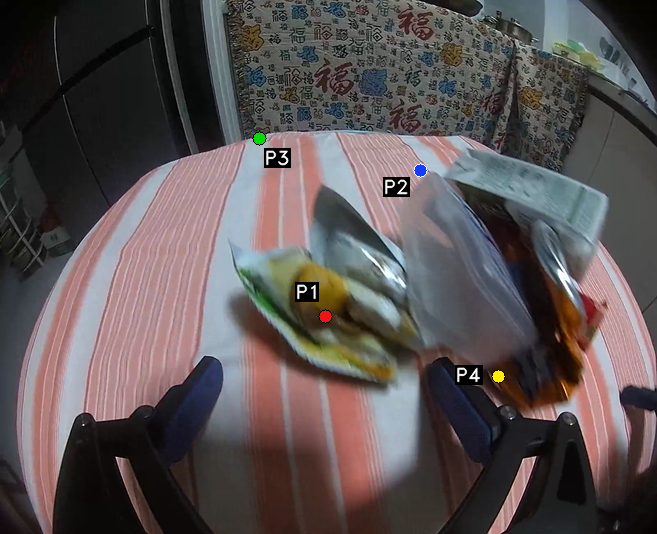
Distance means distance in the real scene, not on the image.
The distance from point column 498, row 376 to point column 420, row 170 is 20.3 cm.
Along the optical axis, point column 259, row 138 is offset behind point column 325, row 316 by 17.2 cm.
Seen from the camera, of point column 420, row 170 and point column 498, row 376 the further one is point column 420, row 170.
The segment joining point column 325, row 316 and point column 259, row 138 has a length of 27.0 cm.
